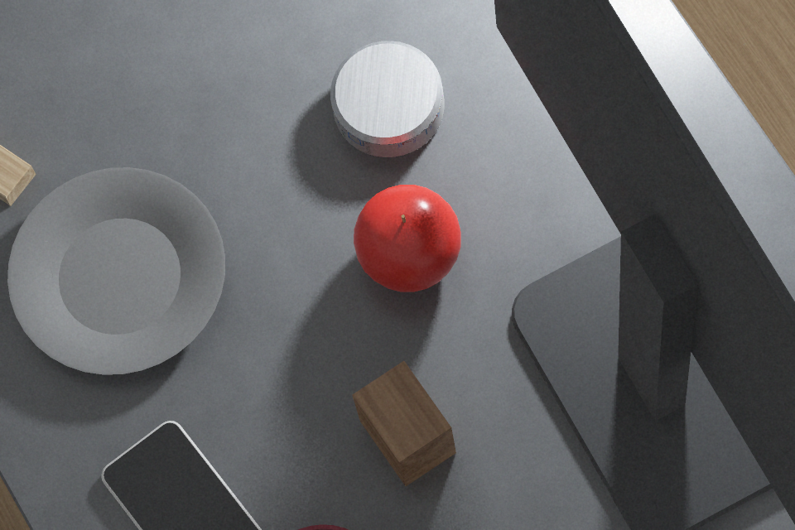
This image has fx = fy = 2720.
### How far is the block at x=404, y=423 from the can at x=387, y=98?
a) 0.27 m
b) 0.17 m
a

### How far are the plate at x=116, y=271 and the point at x=331, y=208 from each other?
a) 0.12 m
b) 0.17 m
b

### The point at x=717, y=401 to the point at x=688, y=379, how far?
a) 0.03 m
b) 0.05 m
a

### How much distance lies between the point at x=495, y=205 and the point at x=416, y=480, point to point?
a) 0.22 m
b) 0.15 m
a

